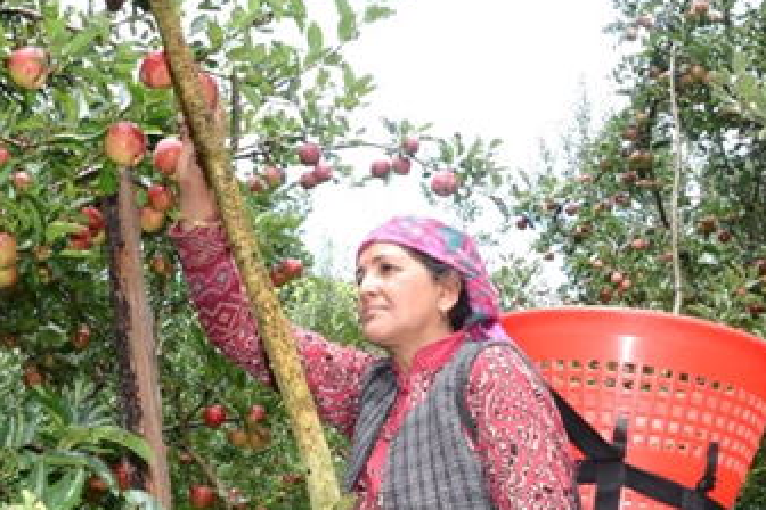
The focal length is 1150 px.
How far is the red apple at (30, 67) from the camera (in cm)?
212.1
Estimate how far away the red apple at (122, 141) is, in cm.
218.9
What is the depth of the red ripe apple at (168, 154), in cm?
247.5
